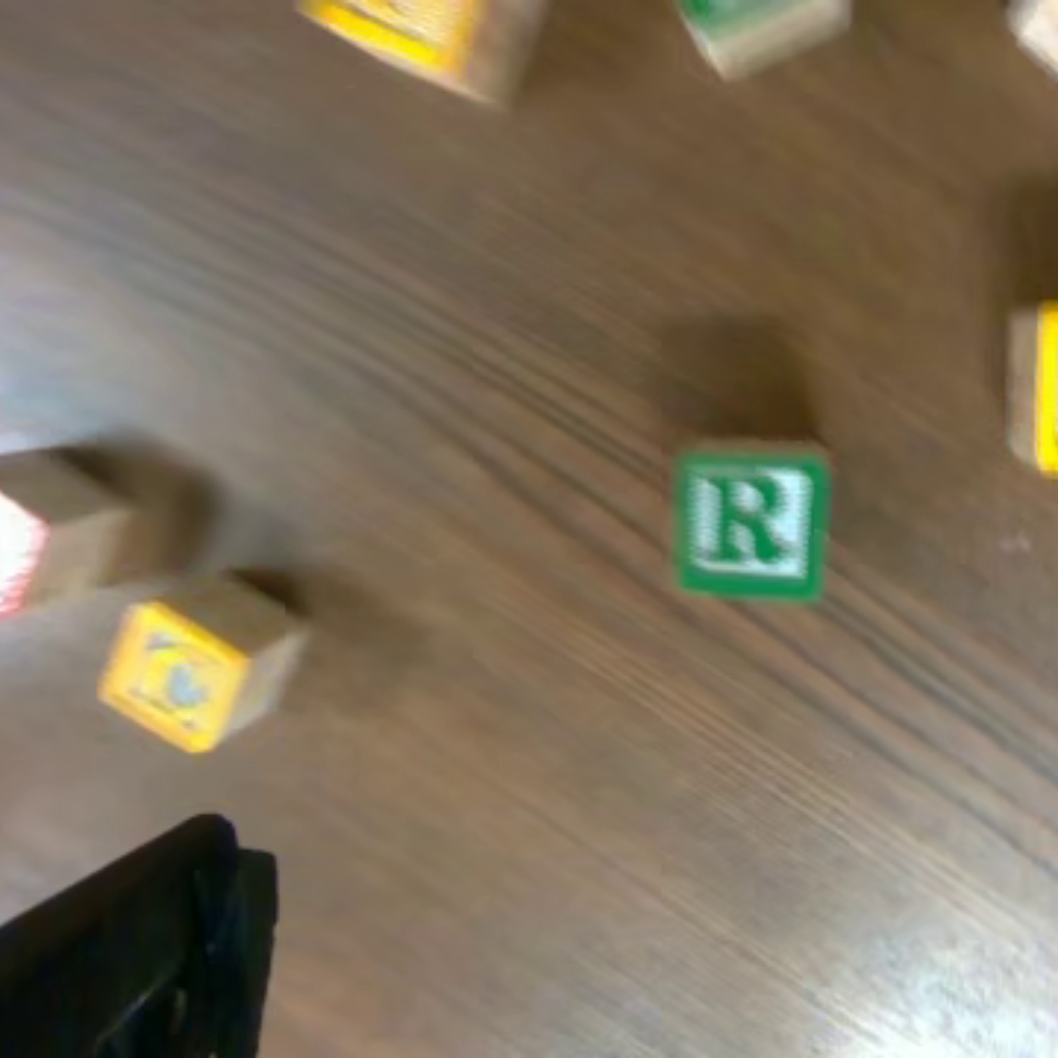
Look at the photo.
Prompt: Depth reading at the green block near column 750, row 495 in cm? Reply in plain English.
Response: The camera depth at the green block near column 750, row 495 is 19.9 cm.

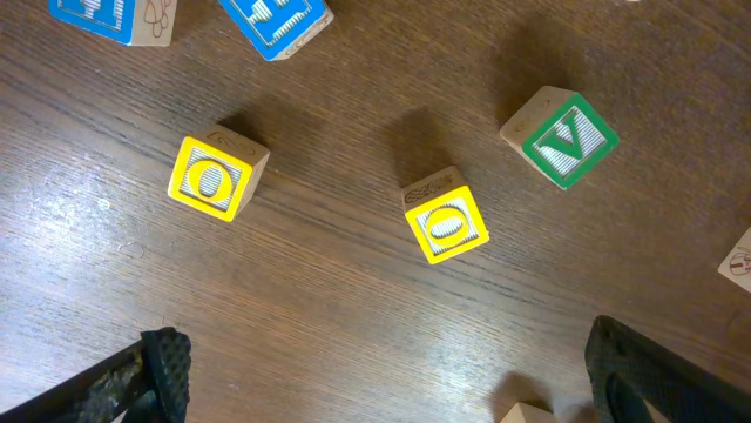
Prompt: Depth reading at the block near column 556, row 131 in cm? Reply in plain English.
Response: The camera depth at the block near column 556, row 131 is 15.3 cm.

